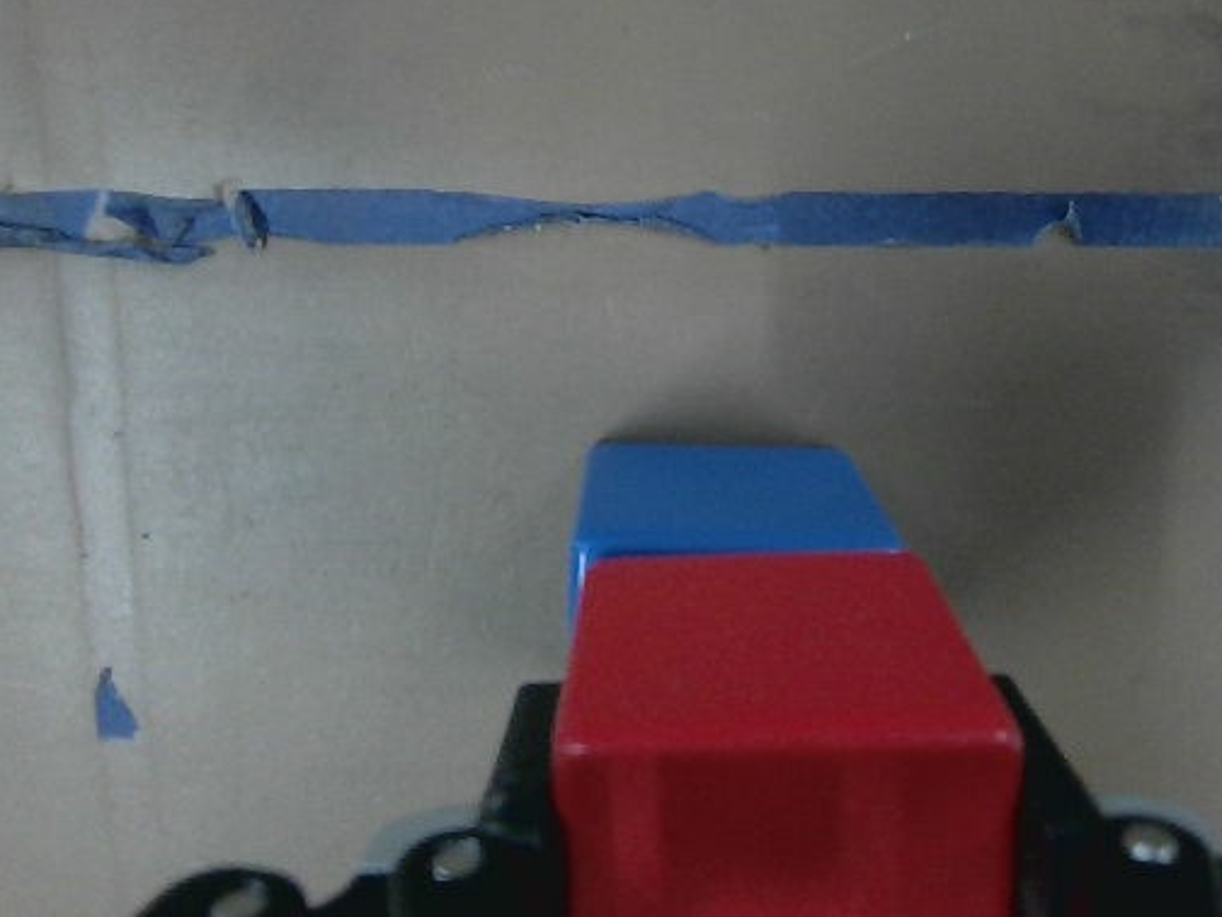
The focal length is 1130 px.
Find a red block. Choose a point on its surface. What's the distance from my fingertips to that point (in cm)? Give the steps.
Where the fingertips would meet: at (764, 741), depth ≈ 16.0 cm
Red block: at (786, 736), depth ≈ 12.2 cm
Ahead = object depth − fingertip depth = 12.2 − 16.0 = -3.8 cm
Right of the fingertips ≈ 0.0 cm
Down from the fingertips ≈ -1.4 cm
Distance = √(ahead² + right² + down²) = √((-3.8)² + 0.0² + (-1.4)²) = 4.0 cm
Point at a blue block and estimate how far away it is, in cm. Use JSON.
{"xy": [658, 498], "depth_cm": 18.5}
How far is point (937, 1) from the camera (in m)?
0.199
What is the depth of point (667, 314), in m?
0.209
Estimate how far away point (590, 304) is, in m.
0.208
